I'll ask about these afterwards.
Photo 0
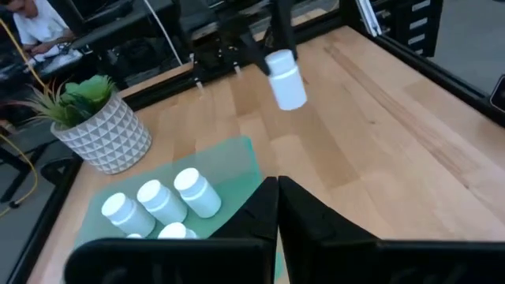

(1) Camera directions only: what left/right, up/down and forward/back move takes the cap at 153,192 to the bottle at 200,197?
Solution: 62 millimetres right, 6 millimetres down, 2 millimetres forward
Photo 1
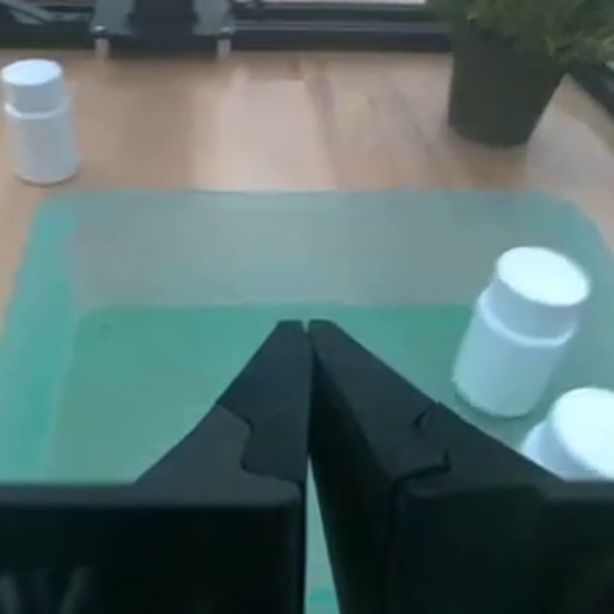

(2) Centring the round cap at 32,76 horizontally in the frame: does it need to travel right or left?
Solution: right
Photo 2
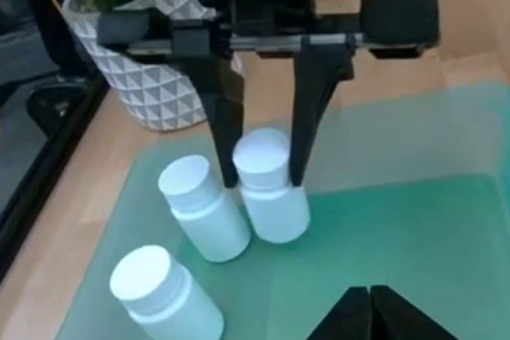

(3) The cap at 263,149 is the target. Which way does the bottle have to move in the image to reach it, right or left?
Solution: right
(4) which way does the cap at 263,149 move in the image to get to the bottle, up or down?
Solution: down
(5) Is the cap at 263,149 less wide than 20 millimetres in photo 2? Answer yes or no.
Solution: no
